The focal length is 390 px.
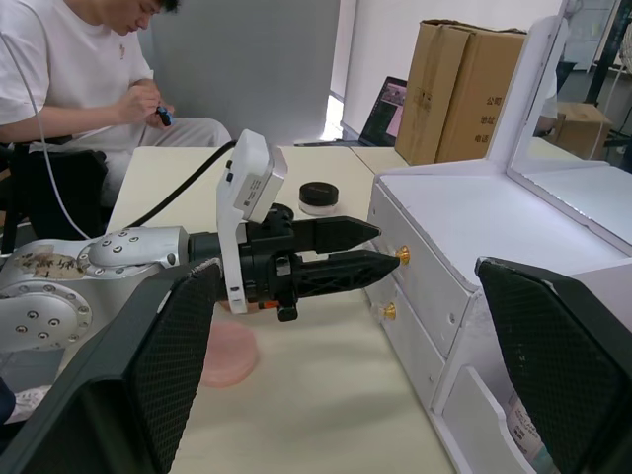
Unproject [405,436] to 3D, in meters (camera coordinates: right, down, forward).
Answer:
(0.058, 0.140, 0.262)

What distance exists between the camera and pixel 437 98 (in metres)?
0.623

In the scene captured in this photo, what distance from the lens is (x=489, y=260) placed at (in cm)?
10.0

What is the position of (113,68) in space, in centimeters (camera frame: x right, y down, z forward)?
(-58.8, -46.1, 108.9)

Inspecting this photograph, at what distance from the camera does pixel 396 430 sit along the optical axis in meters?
0.266

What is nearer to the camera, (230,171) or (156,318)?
(156,318)

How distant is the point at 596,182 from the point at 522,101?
0.307 ft

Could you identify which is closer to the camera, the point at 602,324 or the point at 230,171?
the point at 602,324

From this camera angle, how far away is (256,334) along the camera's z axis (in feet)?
1.077

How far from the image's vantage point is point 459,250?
0.245 meters

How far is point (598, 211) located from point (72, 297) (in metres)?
0.359

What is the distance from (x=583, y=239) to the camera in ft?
0.858

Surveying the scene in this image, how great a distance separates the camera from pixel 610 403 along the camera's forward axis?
0.199 feet

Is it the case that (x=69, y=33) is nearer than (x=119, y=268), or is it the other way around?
(x=119, y=268)

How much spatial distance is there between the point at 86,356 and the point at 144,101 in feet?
3.556

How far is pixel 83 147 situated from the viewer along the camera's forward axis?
1.032 meters

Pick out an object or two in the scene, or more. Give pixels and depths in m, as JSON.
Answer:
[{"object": "person", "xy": [90, 80], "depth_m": 1.049}]

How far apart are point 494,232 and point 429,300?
65mm
